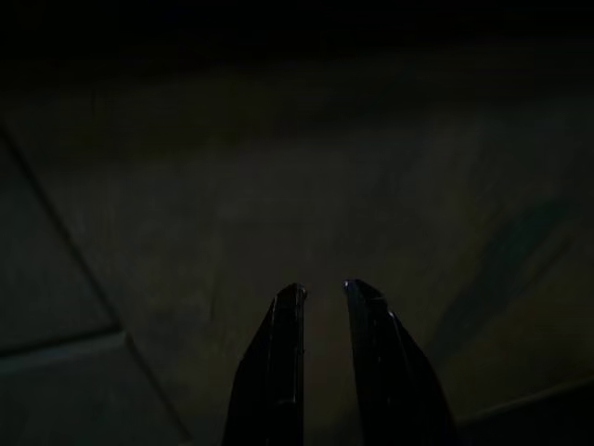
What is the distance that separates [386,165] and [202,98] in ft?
0.417

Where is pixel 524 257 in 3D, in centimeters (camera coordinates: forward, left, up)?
(38.4, -22.8, -3.7)

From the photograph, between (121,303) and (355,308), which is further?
(121,303)

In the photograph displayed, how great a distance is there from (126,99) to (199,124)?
0.035m

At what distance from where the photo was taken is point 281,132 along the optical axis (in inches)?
8.36

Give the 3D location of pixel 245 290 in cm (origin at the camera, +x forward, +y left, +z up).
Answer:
(29.9, 4.5, -5.4)

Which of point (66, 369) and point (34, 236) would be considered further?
point (66, 369)

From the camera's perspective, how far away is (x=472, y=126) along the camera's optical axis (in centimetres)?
25.0

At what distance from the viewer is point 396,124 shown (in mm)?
231

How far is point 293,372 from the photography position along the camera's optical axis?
3.06 inches

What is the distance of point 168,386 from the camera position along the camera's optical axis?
0.363 m

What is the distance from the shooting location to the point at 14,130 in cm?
17.2

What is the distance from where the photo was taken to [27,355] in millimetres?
279

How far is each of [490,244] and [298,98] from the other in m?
0.250

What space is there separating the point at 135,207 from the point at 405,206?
0.187m

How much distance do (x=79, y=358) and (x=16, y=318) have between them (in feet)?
0.212

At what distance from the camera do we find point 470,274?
1.230 feet

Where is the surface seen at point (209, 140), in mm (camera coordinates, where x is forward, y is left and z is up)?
(203, 50, 44)

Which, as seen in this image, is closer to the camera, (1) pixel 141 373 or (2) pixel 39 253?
(2) pixel 39 253

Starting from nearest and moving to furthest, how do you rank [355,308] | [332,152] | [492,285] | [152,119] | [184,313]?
[355,308], [152,119], [332,152], [184,313], [492,285]

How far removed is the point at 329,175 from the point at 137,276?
147mm

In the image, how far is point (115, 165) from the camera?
198 millimetres

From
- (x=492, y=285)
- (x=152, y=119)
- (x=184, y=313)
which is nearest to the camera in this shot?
(x=152, y=119)
